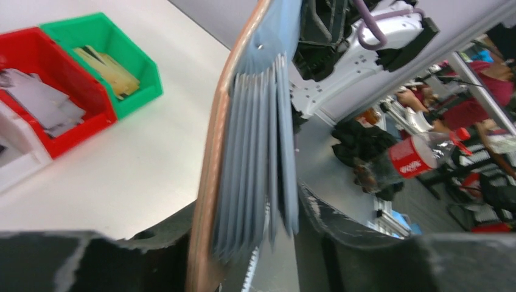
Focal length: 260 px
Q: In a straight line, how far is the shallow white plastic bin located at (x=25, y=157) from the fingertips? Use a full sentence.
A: The gap from the gripper tips to the shallow white plastic bin located at (x=25, y=157) is around 0.380 metres.
